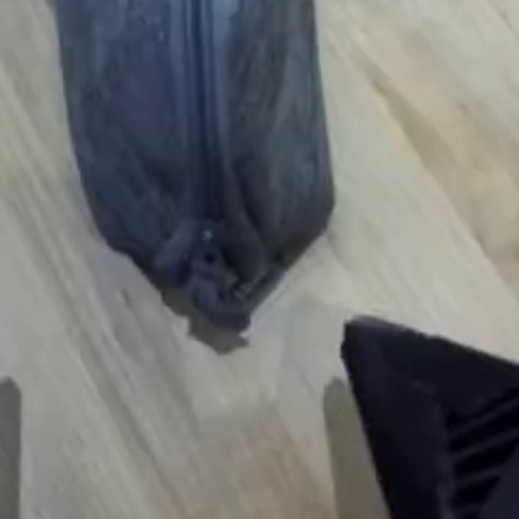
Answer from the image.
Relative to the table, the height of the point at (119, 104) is 2 inches.
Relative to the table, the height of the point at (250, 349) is 0 inches.
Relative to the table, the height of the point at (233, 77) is 3 inches.
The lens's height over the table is 10 inches.
